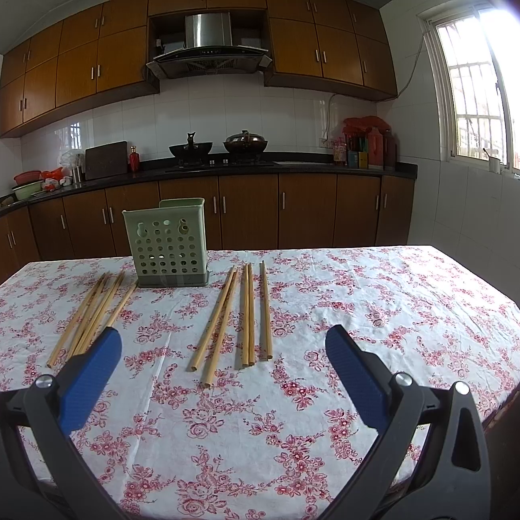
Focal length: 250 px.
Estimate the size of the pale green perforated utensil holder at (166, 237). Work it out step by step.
Physical span ~ 15.3 cm
Edges: (162, 200), (169, 286)
Apparent span = sqrt((169 - 162)**2 + (286 - 200)**2) = 86 px
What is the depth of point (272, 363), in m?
0.258
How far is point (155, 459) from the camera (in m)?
0.152
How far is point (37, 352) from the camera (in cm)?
25.7
